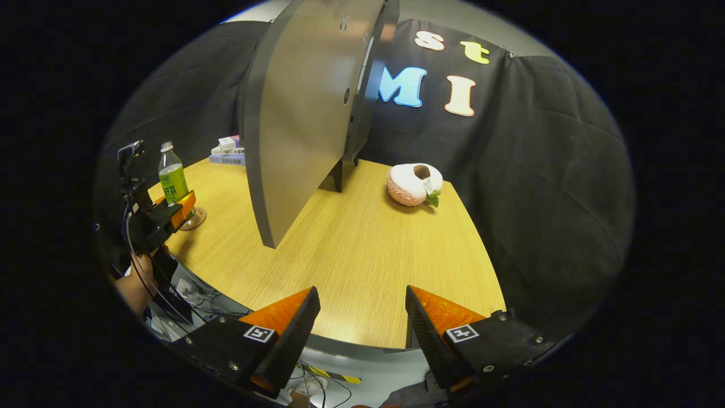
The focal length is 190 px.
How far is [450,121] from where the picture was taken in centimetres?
71.2

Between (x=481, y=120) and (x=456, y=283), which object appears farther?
(x=481, y=120)

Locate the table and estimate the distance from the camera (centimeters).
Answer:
[368, 249], 33.3 centimeters

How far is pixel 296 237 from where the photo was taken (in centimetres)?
32.2

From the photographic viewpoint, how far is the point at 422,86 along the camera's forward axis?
65.7cm

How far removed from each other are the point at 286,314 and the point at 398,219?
0.372 m

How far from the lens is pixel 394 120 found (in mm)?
760

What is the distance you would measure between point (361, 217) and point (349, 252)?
12.0cm

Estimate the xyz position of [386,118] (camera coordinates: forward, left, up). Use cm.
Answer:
(75.8, -11.0, 48.5)

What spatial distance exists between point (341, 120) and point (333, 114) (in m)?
0.067

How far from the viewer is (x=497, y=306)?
0.230 metres

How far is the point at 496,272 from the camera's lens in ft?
1.933

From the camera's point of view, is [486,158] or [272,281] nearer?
[272,281]

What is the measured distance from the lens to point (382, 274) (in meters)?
0.287

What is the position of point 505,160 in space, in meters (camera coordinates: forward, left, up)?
(0.605, -0.647, 0.250)

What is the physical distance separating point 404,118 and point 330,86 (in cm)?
68.8

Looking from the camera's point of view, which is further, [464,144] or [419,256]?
[464,144]

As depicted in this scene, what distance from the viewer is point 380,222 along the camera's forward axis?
0.413m
